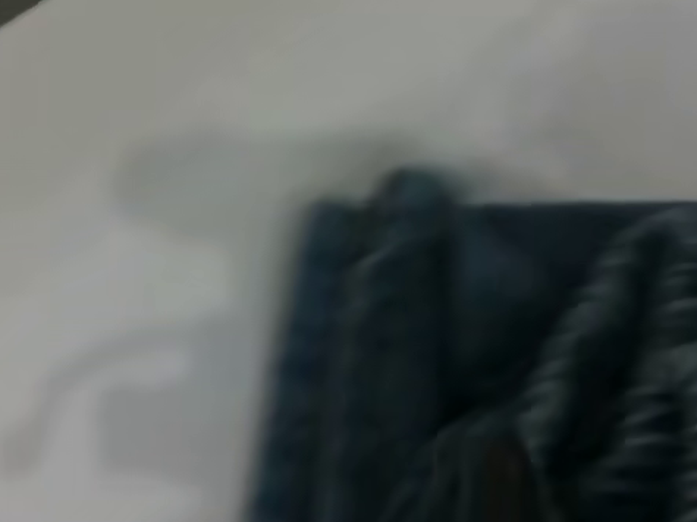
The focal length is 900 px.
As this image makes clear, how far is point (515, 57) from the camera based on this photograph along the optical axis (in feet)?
0.917

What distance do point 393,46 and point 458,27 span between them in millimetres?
21

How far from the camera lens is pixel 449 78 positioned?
0.278 meters

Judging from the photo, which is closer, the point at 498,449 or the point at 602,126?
the point at 498,449

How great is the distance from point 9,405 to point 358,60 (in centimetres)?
14.5

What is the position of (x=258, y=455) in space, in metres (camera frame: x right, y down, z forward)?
(-0.026, 0.057, 0.262)

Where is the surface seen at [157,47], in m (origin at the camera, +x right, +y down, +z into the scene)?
(-0.058, -0.065, 0.275)

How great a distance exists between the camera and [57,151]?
0.885ft

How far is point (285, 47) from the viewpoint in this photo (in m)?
0.277

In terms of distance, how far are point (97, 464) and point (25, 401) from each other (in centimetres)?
2.8

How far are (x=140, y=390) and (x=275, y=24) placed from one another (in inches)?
4.64

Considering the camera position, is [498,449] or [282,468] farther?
[282,468]

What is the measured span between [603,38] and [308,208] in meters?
0.106

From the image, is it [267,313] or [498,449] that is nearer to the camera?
[498,449]

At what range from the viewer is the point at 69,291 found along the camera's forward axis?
0.265 m

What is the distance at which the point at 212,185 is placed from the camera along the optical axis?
271mm

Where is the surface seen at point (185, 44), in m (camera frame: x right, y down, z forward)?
(-0.049, -0.066, 0.275)

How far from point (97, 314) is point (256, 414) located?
5.5 cm

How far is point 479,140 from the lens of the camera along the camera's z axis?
0.276 metres

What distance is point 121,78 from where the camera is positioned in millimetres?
273

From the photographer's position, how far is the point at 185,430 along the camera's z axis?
0.860 feet
